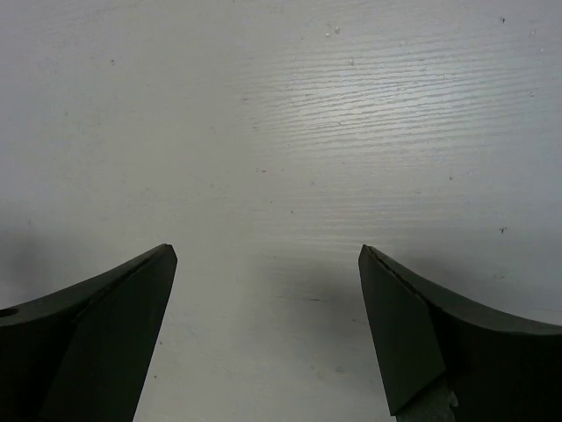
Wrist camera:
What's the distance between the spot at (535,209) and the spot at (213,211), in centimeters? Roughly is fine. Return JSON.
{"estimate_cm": 21}
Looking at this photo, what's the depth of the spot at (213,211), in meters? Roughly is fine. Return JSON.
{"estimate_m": 0.26}
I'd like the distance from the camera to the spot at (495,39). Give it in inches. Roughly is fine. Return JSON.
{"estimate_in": 7}
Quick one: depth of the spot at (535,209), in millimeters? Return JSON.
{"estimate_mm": 187}
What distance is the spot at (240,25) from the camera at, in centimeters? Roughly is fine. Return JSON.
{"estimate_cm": 24}
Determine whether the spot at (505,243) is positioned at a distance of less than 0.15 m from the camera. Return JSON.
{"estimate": false}
